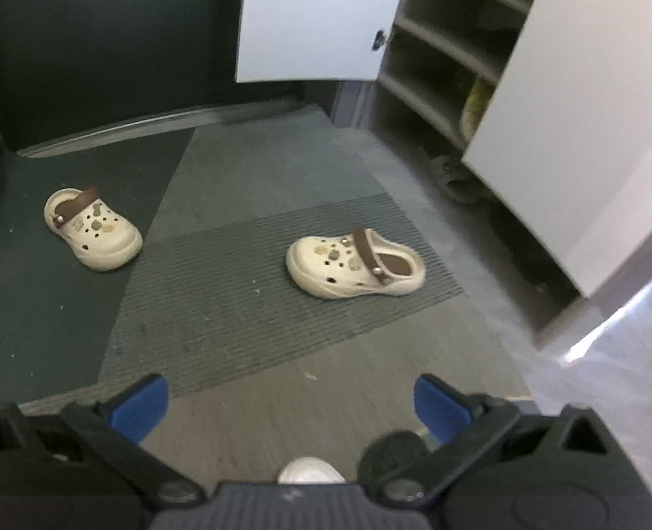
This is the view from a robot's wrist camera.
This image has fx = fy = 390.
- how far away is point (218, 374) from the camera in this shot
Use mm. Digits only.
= 544
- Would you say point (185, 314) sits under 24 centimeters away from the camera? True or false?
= False
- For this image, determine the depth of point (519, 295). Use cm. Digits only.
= 80.1
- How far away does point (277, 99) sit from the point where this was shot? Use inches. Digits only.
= 42.8
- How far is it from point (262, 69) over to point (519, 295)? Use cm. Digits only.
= 78.4
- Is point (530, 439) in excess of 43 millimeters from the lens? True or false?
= True
